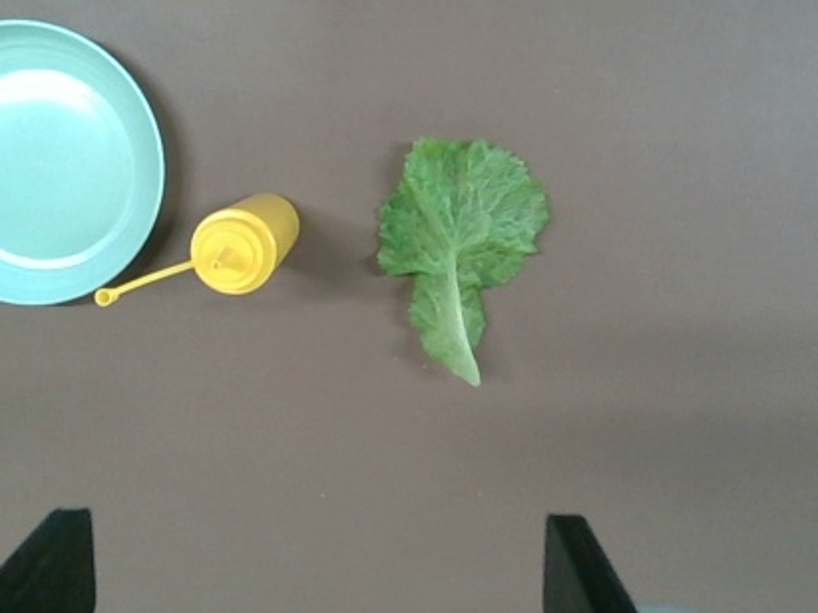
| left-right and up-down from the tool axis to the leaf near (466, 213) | Right: 0.077 m, up: 0.042 m. |
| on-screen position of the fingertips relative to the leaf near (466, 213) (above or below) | Below. |
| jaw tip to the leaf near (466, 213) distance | 0.393 m. |
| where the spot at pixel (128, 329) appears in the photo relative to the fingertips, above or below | Above. |
